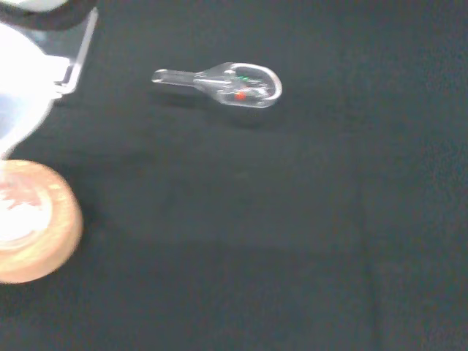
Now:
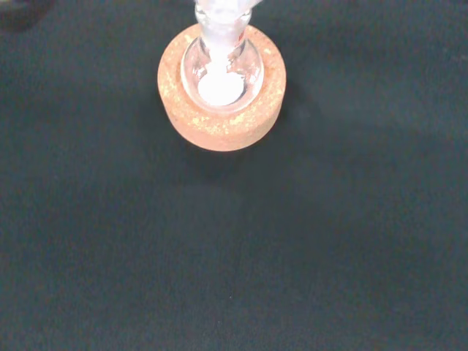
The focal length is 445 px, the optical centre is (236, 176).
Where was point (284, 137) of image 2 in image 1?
[83, 261]
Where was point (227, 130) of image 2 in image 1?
[12, 266]
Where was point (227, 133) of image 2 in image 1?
[9, 270]
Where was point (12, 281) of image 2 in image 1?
out of view
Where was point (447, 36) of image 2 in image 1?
[230, 155]
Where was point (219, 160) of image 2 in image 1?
[15, 292]
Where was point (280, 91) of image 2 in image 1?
[67, 223]
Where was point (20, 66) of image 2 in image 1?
out of view
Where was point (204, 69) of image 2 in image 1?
out of view
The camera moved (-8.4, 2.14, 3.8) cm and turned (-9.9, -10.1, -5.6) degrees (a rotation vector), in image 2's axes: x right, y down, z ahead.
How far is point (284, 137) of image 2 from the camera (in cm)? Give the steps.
Same point in image 1: (83, 261)
Lens distortion: small
Without the rotation = (83, 261) rotated by (9.9, 10.1, 5.6) degrees = (165, 170)
Parallax in x = 165 - 284 = -119 px
Pixels from centre = 165 - 236 = -71 px
Depth = (focal length * move right - pixels from centre * move ahead) / parallax = (445 * (-8.4) - (-71) * 3.8) / (-119) = (-3738 - (-269.8)) / (-119) = -3468.2 / (-119) = 29.1 cm
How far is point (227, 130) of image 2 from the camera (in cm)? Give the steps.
Same point in image 1: (12, 266)
Lens distortion: small
Without the rotation = (12, 266) rotated by (9.9, 10.1, 5.6) degrees = (102, 168)
Parallax in x = 102 - 227 = -125 px
Pixels from centre = 102 - 236 = -134 px
Depth = (focal length * move right - pixels from centre * move ahead) / parallax = (445 * (-8.4) - (-134) * 3.8) / (-125) = (-3738 - (-509.2)) / (-125) = -3228.8 / (-125) = 25.8 cm
